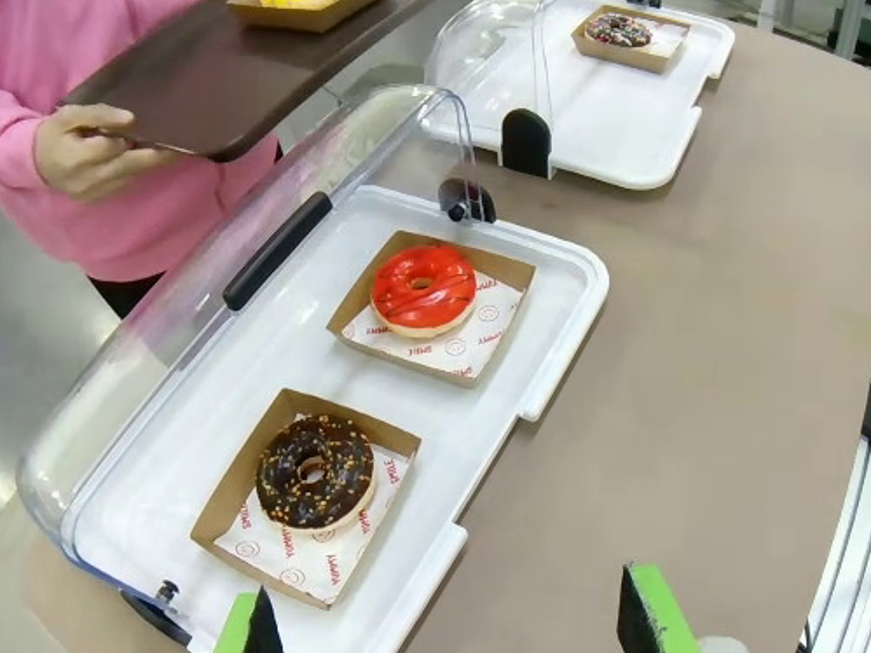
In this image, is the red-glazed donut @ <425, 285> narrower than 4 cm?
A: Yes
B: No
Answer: B: No
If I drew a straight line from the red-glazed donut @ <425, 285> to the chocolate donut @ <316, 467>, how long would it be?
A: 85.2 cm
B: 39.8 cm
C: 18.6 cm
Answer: C: 18.6 cm
